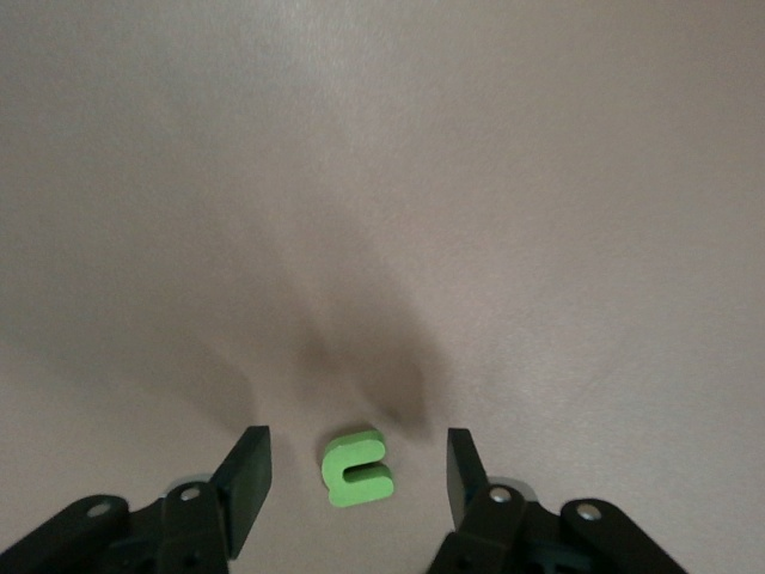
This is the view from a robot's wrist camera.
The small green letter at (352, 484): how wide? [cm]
2.1 cm
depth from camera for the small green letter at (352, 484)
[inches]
6.6 in
